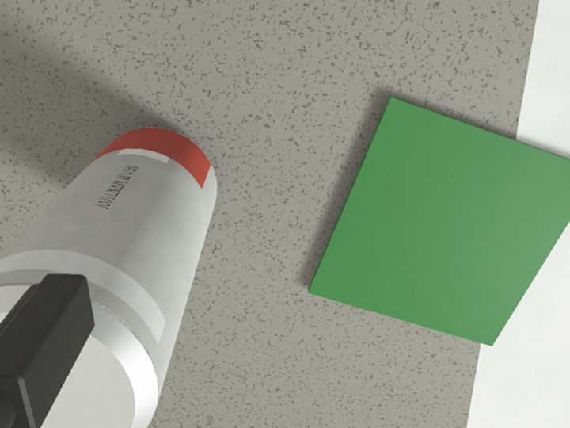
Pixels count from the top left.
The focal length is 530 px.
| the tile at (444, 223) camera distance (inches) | 10 |
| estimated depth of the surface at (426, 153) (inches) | 9 |
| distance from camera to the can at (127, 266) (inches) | 5 |
